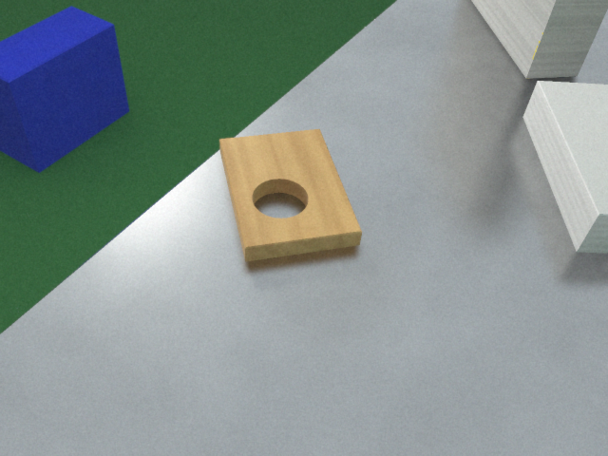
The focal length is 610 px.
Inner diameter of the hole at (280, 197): 24 millimetres
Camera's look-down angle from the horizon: 47 deg
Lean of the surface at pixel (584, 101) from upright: 90 deg
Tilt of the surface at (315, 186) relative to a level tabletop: 0 deg
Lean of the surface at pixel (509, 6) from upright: 0 deg
